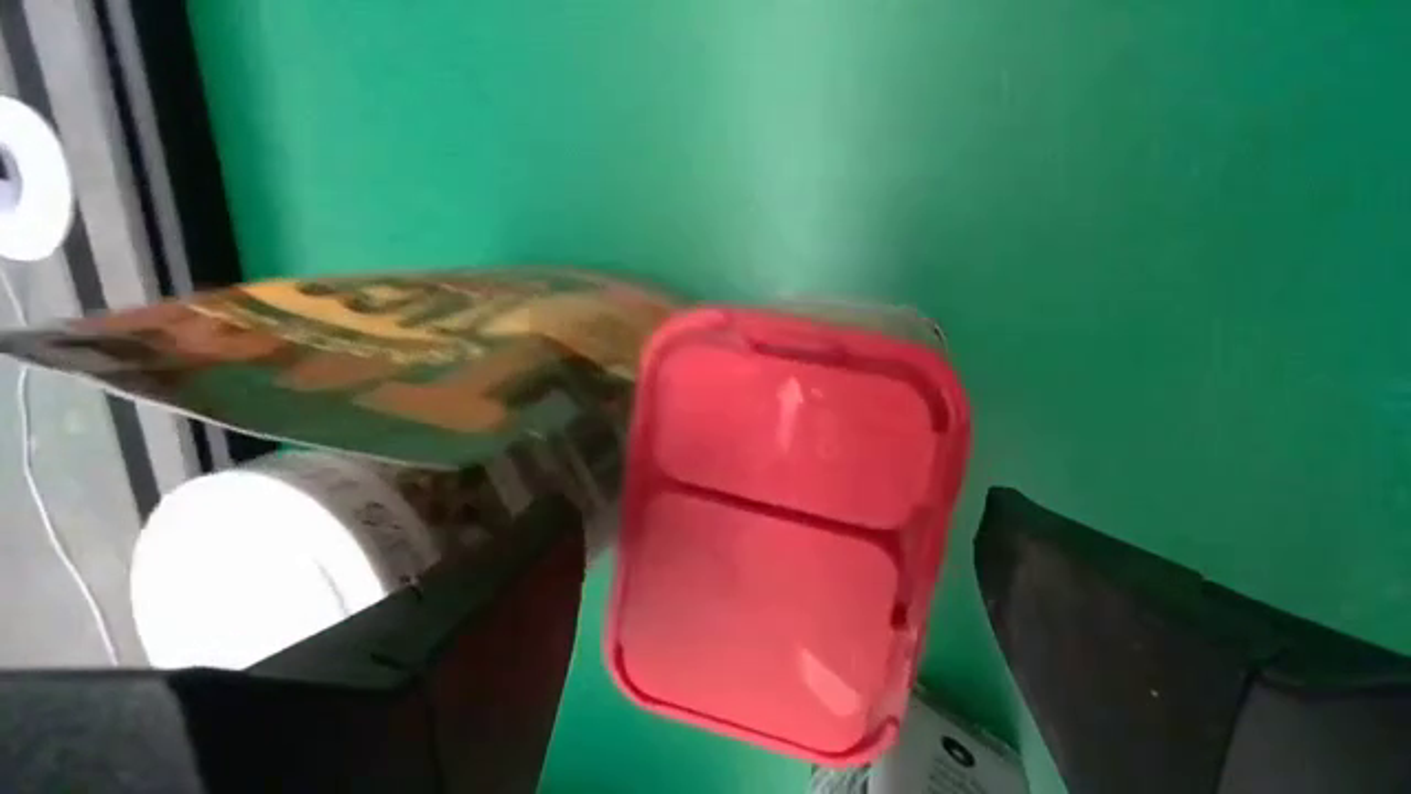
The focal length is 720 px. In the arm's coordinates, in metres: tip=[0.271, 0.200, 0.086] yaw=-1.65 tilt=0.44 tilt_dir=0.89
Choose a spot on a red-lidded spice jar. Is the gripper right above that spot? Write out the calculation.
Red-lidded spice jar: pixel (785, 530)
Where the gripper would land: (778, 528)
Offset right in the image ≈ 0.004 m
Offset up in the image ≈ 0.002 m
Image right, in the arm's axes = (cos(yaw), sin(yaw)) = (cos(-1.65), sin(-1.65)) = (-0.079, -0.997)
Image up, in the arm's axes = (-sin(yaw), cos(yaw)) = (0.997, -0.079)
Move = offset right × image right + offset up × image up = 0.004 × (-0.079, -0.997) + 0.002 × (0.997, -0.079) = (0.002, -0.004) m
New position = tip + move = (0.271, 0.200) + (0.002, -0.004) = (0.273, 0.196) m
Length of the move = √(0.002² + (-0.004)²) = 0.004 m
Lined up (within 0.02 m)? 0.004 < 0.02, so yes
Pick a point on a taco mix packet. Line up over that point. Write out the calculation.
Taco mix packet: pixel (419, 362)
Where the gripper would land: (778, 528)
Offset right in the image ≈ -0.038 m
Offset up in the image ≈ 0.026 m
Image right, in the arm's axes = (cos(yaw), sin(yaw)) = (cos(-1.65), sin(-1.65)) = (-0.079, -0.997)
Image up, in the arm's axes = (-sin(yaw), cos(yaw)) = (0.997, -0.079)
Move = offset right × image right + offset up × image up = -0.038 × (-0.079, -0.997) + 0.026 × (0.997, -0.079) = (0.029, 0.036) m
New position = tip + move = (0.271, 0.200) + (0.029, 0.036) = (0.300, 0.236) m
Length of the move = √(0.029² + 0.036²) = 0.046 m
Lined up before moving (within 0.02 m)? 0.046 ≥ 0.02, so no
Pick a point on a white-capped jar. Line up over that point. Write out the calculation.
White-capped jar: pixel (263, 578)
Where the gripper would land: (778, 528)
Offset right in the image ≈ -0.053 m
Offset up in the image ≈ 0.000 m
Image right, in the arm's axes = (cos(yaw), sin(yaw)) = (cos(-1.65), sin(-1.65)) = (-0.079, -0.997)
Image up, in the arm's axes = (-sin(yaw), cos(yaw)) = (0.997, -0.079)
Move = offset right × image right + offset up × image up = -0.053 × (-0.079, -0.997) + 0.000 × (0.997, -0.079) = (0.004, 0.053) m
New position = tip + move = (0.271, 0.200) + (0.004, 0.053) = (0.275, 0.253) m
Length of the move = √(0.004² + 0.053²) = 0.053 m
Lined up before moving (within 0.02 m)? 0.053 ≥ 0.02, so no
